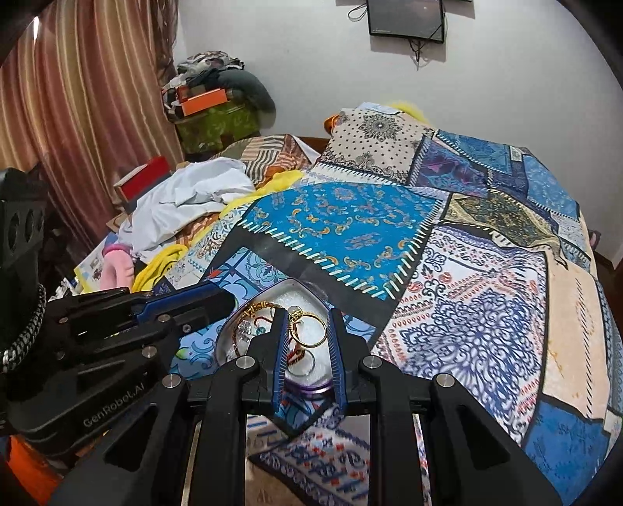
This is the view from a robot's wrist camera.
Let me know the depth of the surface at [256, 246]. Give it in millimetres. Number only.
273
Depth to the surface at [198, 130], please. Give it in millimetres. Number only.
1280
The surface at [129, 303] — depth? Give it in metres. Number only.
0.120
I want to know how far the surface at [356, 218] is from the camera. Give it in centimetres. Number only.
29.9
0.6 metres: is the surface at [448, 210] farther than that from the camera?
No
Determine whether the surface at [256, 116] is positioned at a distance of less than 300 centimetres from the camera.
Yes
